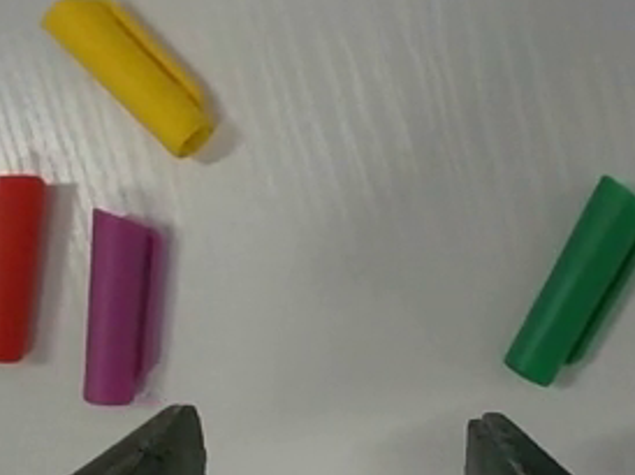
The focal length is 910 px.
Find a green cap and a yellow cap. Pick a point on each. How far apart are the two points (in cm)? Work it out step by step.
Green cap: pixel (580, 279), depth ~ 17.6 cm
Yellow cap: pixel (133, 75), depth ~ 19.0 cm
Offset in the image plane ~ 10.0 cm
Depth offset = 19.0 - 17.6 = 1.4 cm
Total distance = sqrt(offset in the image plane**2 + depth offset**2) = sqrt(10.0**2 + 1.4**2) = 10.1 cm
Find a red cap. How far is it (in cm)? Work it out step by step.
Position in the image: (10, 269)
Opposite edges: (0, 363), (18, 174)
Apparent size = sqrt((18 - 0)**2 + (363 - 174)**2) = 190 px
Actual size ~ 4.2 cm
Distance = focal length * actual size / apparent size = 910 * 4.2 / 190 = 20.1 cm
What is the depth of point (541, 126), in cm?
18.4
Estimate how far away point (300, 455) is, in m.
0.197
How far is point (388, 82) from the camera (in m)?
0.189
